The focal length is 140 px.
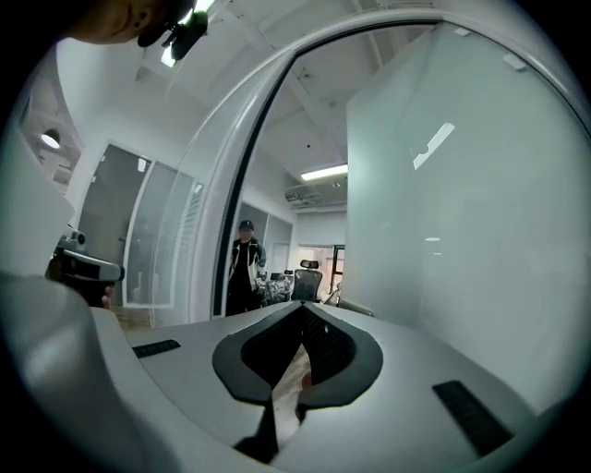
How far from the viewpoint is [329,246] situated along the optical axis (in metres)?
4.248

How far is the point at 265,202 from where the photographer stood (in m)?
3.599

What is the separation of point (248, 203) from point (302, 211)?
182.0 centimetres

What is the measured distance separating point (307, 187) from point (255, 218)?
1728mm

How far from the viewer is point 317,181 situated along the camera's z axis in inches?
141.61

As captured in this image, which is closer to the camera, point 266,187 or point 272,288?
point 272,288

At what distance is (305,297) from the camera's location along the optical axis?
233.0cm

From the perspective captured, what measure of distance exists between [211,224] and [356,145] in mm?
785

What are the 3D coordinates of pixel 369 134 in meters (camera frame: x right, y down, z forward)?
(0.352, -0.490, 0.558)

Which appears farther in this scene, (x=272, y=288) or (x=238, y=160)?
(x=272, y=288)

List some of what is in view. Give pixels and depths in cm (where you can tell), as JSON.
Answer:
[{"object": "door", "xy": [444, 213]}, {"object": "person", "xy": [243, 269], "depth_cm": 163.2}, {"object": "office chair", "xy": [306, 283], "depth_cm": 238.8}]

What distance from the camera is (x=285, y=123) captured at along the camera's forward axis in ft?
7.924

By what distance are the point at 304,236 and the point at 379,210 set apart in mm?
3980

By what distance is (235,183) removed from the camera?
303 millimetres

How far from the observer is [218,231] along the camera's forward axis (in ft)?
0.901

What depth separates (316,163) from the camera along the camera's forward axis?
11.224 ft

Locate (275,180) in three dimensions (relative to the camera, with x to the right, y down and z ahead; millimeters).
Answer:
(-661, -1546, 3885)

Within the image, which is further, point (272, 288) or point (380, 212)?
point (272, 288)
